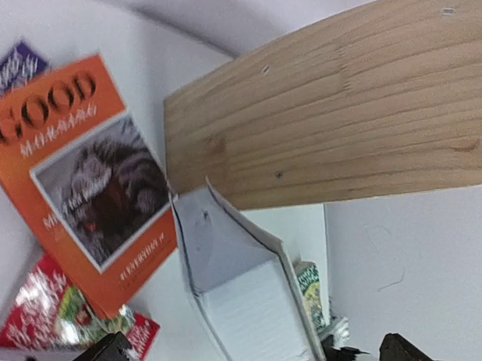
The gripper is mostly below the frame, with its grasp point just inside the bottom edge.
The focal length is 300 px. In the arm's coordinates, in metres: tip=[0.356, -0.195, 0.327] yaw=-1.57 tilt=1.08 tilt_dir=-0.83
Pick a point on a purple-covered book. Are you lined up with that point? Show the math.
Purple-covered book: pixel (23, 64)
Where the gripper would land if lowered straight down: (39, 278)
Gap right in the image ≈ -0.069 m
Gap up in the image ≈ 0.247 m
Image right, in the arm's axes = (cos(yaw), sin(yaw)) = (cos(-1.57), sin(-1.57)) = (0.001, -1.000)
Image up, in the arm's axes = (-sin(yaw), cos(yaw)) = (1.000, 0.001)
Move = gap right × image right + gap up × image up = -0.069 × (0.001, -1.000) + 0.247 × (1.000, 0.001) = (0.247, 0.069) m
New position = tip + move = (0.356, -0.195) + (0.247, 0.069) = (0.603, -0.126) m
Length of the move = √(0.247² + 0.069²) = 0.256 m
Lined up (within 0.02 m)? 0.256 ≥ 0.02, so no
